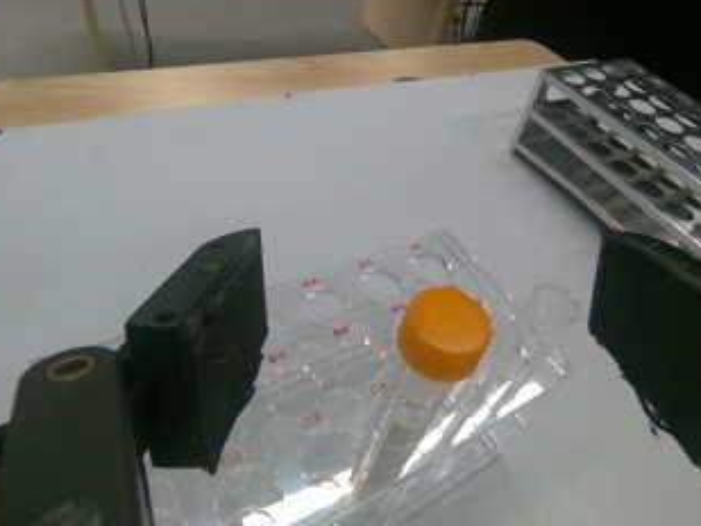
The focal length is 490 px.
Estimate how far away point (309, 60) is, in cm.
50.0
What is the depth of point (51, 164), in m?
0.301
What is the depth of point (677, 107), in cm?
34.7
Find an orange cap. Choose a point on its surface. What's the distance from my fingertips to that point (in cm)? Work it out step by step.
Where the fingertips would meet: at (422, 262), depth ≈ 11.2 cm
Orange cap: at (443, 327), depth ≈ 11.3 cm
Ahead = object depth - fingertip depth = 11.3 - 11.2 = 0.1 cm
Right of the fingertips ≈ 0.5 cm
Down from the fingertips ≈ 1.5 cm
Distance = sqrt(ahead^2 + right^2 + down^2) = sqrt(0.1^2 + 0.5^2 + 1.5^2) = 1.6 cm
